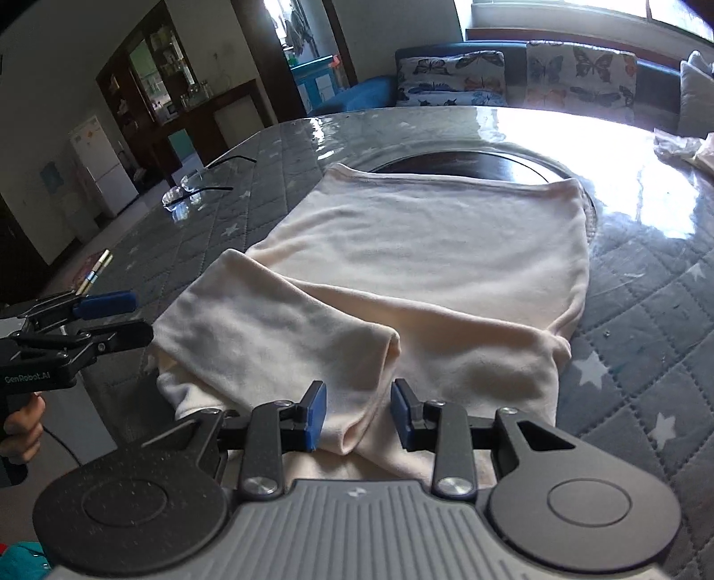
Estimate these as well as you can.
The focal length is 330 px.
> Range to the spot at x=606, y=198?
approx. 9.6 in
> How far is the spot at x=444, y=475 from me, looking through this camera?
approx. 2.4 in
> dist the spot at x=261, y=38 to the spot at x=444, y=475?
approx. 120.3 in
> What's the spatial distance between the spot at x=495, y=302 and the spot at x=368, y=66?
approx. 89.4 in
